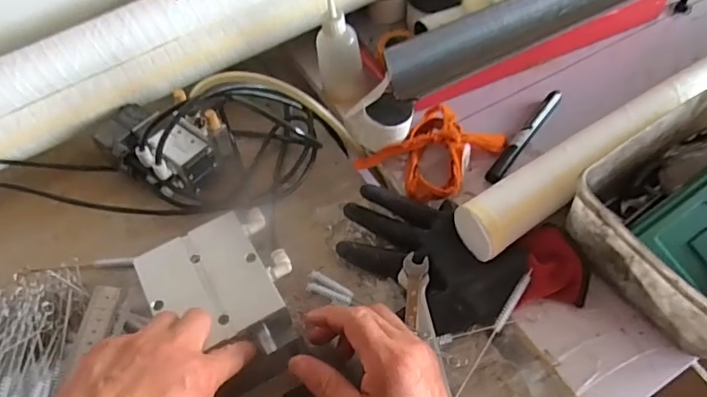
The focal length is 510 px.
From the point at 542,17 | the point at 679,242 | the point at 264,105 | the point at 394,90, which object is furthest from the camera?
the point at 264,105

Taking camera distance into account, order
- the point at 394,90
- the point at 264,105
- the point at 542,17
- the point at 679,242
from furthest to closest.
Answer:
the point at 264,105
the point at 542,17
the point at 394,90
the point at 679,242

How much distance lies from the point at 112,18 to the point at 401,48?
0.950 feet

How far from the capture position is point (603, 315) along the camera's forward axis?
424 millimetres

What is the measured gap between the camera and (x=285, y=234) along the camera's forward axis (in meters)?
0.495

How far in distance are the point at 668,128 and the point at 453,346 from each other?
0.894 ft

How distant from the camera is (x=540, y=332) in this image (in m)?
0.418

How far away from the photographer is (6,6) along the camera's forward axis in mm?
527

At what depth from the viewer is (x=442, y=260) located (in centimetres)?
45.2

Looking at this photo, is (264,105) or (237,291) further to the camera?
(264,105)

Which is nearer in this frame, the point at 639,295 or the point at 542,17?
the point at 639,295

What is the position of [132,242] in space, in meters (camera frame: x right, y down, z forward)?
(-0.226, 0.045, 0.521)

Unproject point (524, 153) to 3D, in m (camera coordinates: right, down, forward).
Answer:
(0.179, -0.047, 0.532)

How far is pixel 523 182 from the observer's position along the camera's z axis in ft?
1.448

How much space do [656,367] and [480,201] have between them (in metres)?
0.189

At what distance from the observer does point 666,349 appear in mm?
410

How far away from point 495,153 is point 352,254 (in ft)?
0.605

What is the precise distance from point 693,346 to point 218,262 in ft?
1.253

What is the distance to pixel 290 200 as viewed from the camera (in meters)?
0.519

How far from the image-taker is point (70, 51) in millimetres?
509

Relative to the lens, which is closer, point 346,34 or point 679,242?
point 679,242

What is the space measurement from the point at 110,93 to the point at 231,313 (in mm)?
291

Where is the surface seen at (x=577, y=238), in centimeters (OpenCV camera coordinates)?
(19.4, 3.5, 43.9)
